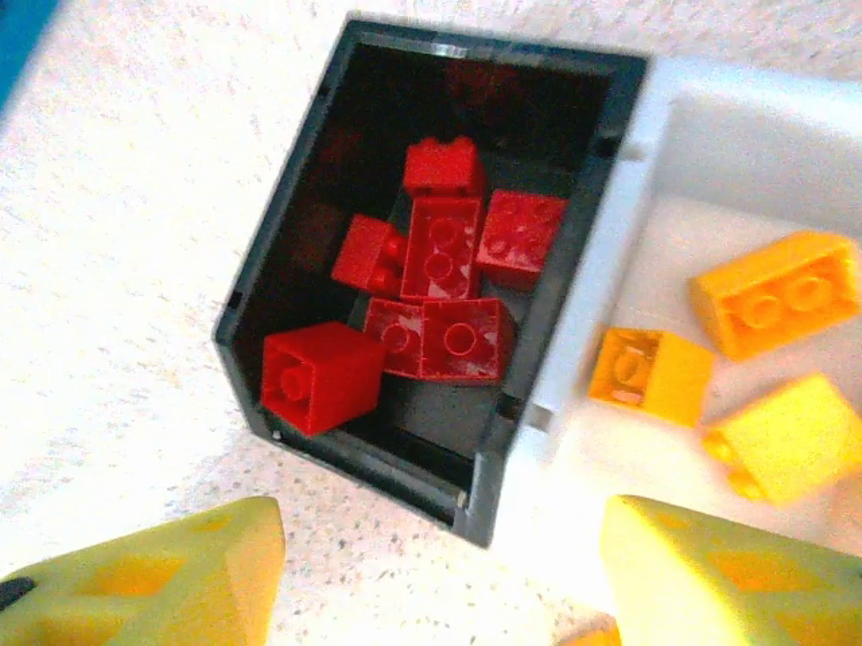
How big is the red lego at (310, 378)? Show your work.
Real size ≈ 4.9 cm
Edges: (263, 376), (380, 381)
Apparent size = √((380 - 263)² + (381 - 376)²) = 117 px
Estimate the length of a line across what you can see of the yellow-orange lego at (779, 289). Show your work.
Real size ≈ 3.5 cm
Edges: (762, 249), (799, 336)
Apparent size = √((799 - 762)² + (336 - 249)²) = 95 px
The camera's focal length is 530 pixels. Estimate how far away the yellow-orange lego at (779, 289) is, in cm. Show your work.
Depth = focal length · real size / apparent size = 530 · 3.5 / 95 = 19.5 cm
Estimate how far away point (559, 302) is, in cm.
16.4
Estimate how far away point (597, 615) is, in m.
0.21
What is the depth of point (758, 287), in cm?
18.9
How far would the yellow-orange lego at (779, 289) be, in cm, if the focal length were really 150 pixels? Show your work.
Depth = focal length · real size / apparent size = 150 · 3.5 / 95 = 5.5 cm
